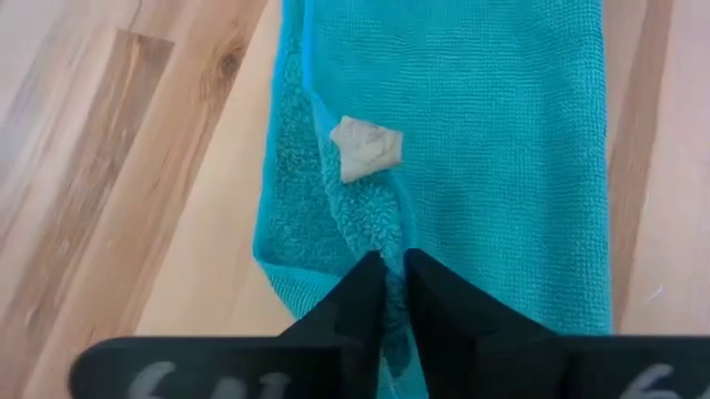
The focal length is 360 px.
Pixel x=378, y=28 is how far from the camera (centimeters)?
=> 15.6 cm.
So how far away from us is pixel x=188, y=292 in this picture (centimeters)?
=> 16.3 cm.
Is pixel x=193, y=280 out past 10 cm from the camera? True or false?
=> True.
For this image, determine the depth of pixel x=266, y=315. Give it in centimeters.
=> 15.7 cm.
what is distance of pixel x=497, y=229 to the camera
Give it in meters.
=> 0.132 m.
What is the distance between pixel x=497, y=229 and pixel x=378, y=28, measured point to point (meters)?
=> 0.099 m.
